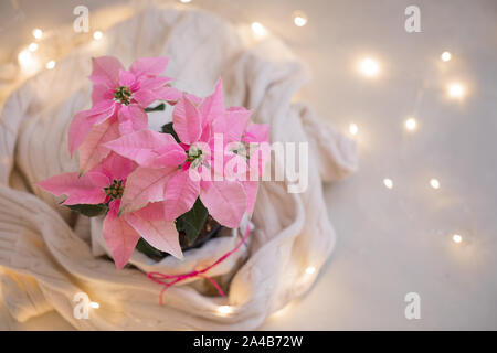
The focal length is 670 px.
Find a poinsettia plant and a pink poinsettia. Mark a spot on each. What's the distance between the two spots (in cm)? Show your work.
Poinsettia plant: at (159, 160), depth: about 77.6 cm
Pink poinsettia: at (191, 161), depth: about 79.1 cm
Offset across the image: about 3.6 cm
Depth offset = 79.1 - 77.6 = 1.5 cm
Straight-line distance = sqrt(offset across the image^2 + depth offset^2) = sqrt(3.6^2 + 1.5^2) = 3.9 cm
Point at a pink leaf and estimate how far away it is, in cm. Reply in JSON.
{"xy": [141, 146], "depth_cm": 78.3}
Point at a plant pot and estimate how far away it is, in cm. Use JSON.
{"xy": [184, 244], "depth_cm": 100.3}
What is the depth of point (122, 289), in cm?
114.8
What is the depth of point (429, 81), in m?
1.45
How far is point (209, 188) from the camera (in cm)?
79.3
